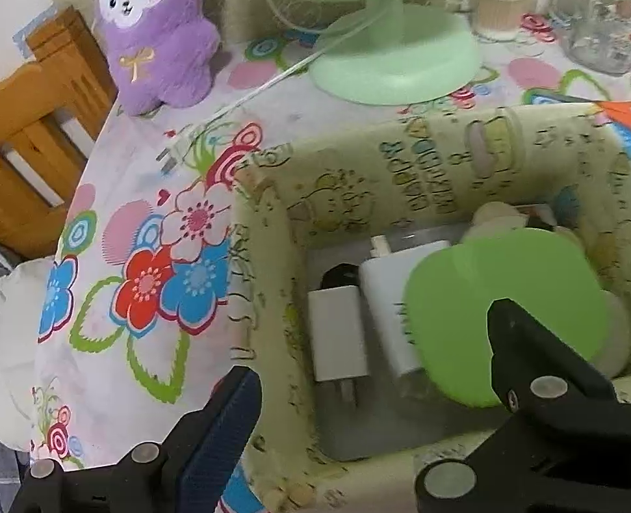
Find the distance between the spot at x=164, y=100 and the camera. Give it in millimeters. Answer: It's 391mm away.
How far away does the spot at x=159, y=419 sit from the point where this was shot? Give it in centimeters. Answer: It's roughly 24.0cm from the lens.
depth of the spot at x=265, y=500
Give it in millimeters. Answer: Looks like 115mm.
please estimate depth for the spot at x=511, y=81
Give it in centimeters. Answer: 31.7cm from the camera.
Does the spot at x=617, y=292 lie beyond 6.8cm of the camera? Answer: Yep.
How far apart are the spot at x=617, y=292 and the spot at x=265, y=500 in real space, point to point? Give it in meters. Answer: 0.194m
